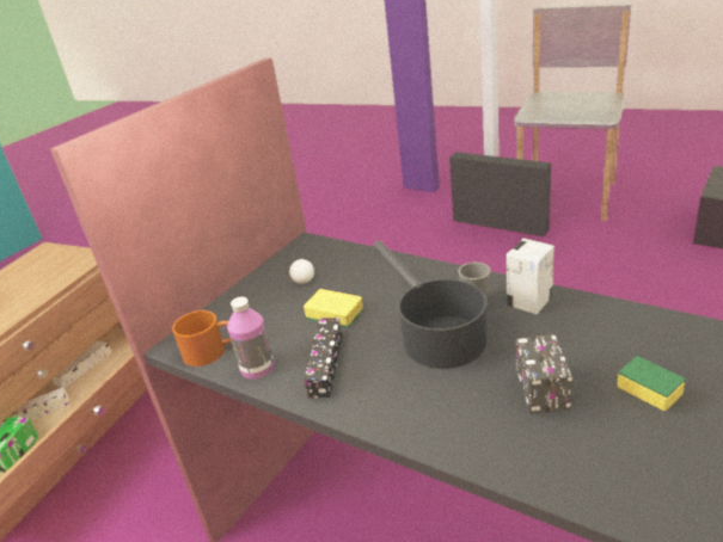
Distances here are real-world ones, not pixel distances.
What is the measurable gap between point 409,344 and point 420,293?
0.125 m

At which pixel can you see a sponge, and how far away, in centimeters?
(334, 307), 138.6 centimeters

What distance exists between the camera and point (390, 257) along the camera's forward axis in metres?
1.380

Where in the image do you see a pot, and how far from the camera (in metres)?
(440, 313), 1.355 metres

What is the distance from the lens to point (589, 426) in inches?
41.63

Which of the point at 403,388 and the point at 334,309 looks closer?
the point at 403,388

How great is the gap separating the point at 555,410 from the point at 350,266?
2.156 feet

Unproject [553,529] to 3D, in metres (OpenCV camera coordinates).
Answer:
(0.487, 0.656, 1.625)

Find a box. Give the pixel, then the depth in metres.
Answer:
(323, 358), 1.227 metres

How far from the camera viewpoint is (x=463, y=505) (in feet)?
5.652

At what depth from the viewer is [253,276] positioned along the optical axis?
1608mm

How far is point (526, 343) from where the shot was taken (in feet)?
3.731

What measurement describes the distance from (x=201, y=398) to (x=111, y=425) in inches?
30.58

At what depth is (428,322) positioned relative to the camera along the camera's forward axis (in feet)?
4.421

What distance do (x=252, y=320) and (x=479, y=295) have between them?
17.40 inches

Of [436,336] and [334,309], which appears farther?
[334,309]

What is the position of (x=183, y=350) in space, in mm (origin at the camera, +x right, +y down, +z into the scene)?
(-359, 161, 1319)

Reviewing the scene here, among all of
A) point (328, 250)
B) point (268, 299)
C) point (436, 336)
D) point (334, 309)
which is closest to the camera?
point (436, 336)

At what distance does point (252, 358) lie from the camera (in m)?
1.249

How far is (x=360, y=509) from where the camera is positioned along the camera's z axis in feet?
5.769
